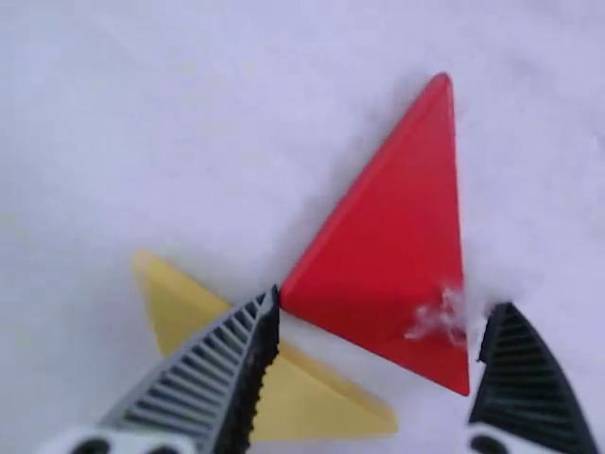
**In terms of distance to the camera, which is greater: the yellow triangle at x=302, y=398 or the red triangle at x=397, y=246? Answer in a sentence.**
Seen from the camera, of the yellow triangle at x=302, y=398 and the red triangle at x=397, y=246 the further one is the yellow triangle.

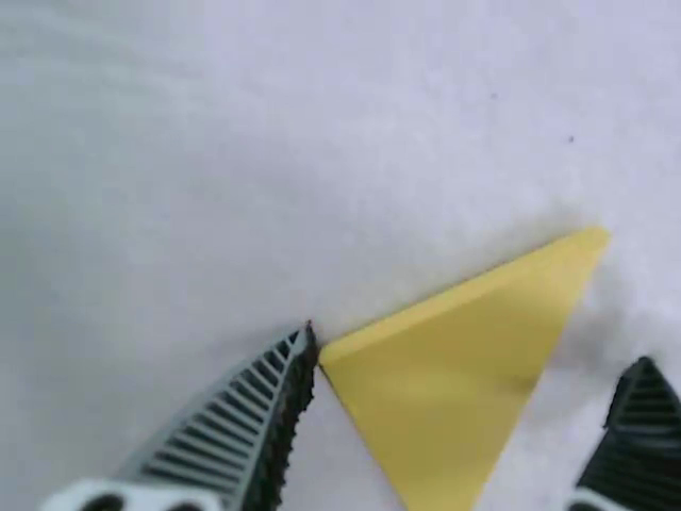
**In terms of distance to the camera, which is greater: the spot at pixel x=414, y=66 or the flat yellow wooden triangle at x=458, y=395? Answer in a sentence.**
Seen from the camera, of the spot at pixel x=414, y=66 and the flat yellow wooden triangle at x=458, y=395 the further one is the flat yellow wooden triangle at x=458, y=395.

